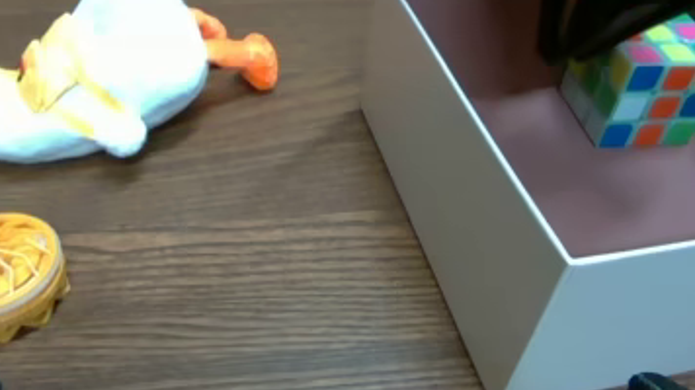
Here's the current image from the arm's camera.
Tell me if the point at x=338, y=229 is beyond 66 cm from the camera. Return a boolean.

False

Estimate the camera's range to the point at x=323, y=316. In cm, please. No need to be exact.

27 cm

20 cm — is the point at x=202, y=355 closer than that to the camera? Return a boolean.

False

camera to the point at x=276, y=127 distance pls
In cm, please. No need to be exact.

35 cm

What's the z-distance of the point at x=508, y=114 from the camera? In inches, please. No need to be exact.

15 in

